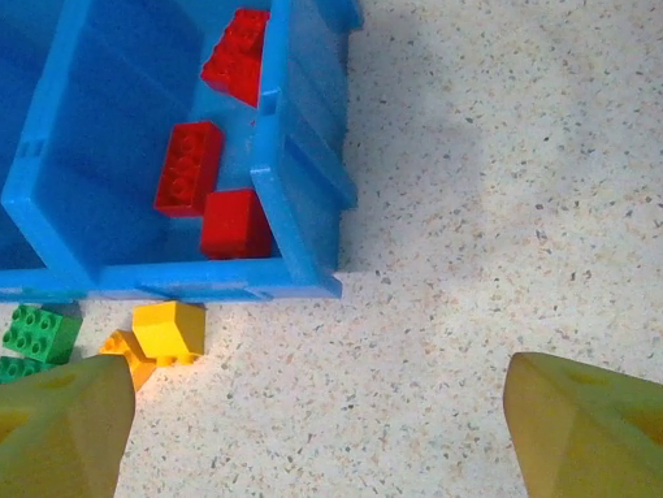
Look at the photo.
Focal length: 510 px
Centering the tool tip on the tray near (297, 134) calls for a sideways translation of 0.8 centimetres to the left.
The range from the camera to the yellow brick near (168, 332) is 29.9 centimetres.
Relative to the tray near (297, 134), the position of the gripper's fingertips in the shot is lower.
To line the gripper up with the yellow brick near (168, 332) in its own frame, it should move 8.6 centimetres to the left and 13.4 centimetres down.
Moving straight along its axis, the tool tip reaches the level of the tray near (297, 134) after 15.2 centimetres.
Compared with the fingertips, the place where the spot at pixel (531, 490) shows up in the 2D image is lower.
